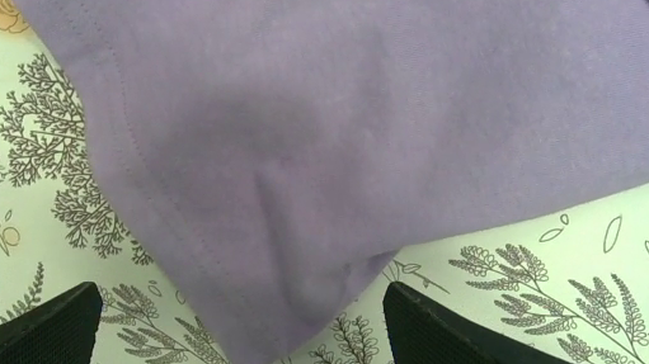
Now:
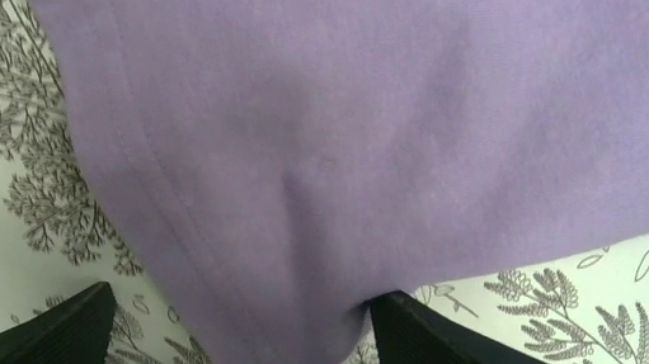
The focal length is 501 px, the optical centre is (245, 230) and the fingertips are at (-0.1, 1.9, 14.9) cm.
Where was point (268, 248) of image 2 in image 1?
[248, 235]
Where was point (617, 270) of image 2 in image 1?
[583, 242]
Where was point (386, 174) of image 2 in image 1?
[334, 166]
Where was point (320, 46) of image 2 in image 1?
[259, 69]
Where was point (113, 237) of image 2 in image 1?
[129, 234]
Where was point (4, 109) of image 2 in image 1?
[49, 142]
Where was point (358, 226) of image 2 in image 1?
[314, 210]
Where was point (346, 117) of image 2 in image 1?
[292, 122]
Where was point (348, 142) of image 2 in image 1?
[299, 143]
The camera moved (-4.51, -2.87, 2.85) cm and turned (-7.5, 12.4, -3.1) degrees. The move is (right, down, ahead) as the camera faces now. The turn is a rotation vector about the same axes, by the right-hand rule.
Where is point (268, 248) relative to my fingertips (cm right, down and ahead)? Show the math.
Match in image 1: (248, 235)
Lens distortion: small
Without the rotation = (248, 235) rotated by (7.5, -12.4, 3.1) degrees = (139, 165)
Disparity in x = 139 − 268 = -129 px
Pixels from centre = 139 − 245 = -106 px
Depth = (focal length × move right − pixels from centre × move ahead) / disparity = (501 × (-4.51) − (-106) × 2.85) / (-129) = (-2259.51 − (-302.1)) / (-129) = -1957.41 / (-129) = 15.2 cm
Right of the camera = (x − centre x) × depth / focal length = (268 − 245) × 15.2 / 501 = 0.7 cm
Down from the camera = (y − centre y) × depth / focal length = (248 − 230) × 15.2 / 501 = 0.5 cm
Offset = (right, down, depth) − fingertips = (0.7, 0.5, 15.2) − (-0.1, 1.9, 14.9) = (0.8, -1.4, 0.3) cm
Between the fingers? maybe
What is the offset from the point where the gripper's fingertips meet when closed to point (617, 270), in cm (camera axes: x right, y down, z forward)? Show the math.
Match in image 1: (583, 242)
Lens distortion: small
Without the rotation = (583, 242) rotated by (7.5, -12.4, 3.1) degrees = (445, 192)
Disparity in x = 445 − 617 = -172 px
Pixels from centre = 445 − 245 = 200 px
Depth = (focal length × move right − pixels from centre × move ahead) / disparity = (501 × (-4.51) − 200 × 2.85) / (-172) = (-2259.51 − 570) / (-172) = -2829.51 / (-172) = 16.5 cm
Right of the camera ≈ 12.5 cm
Down from the camera ≈ 1.4 cm
Offset = (right, down, depth) − fingertips = (12.5, 1.4, 16.5) − (-0.1, 1.9, 14.9) = (12.6, -0.5, 1.6) cm
Between the fingers? no
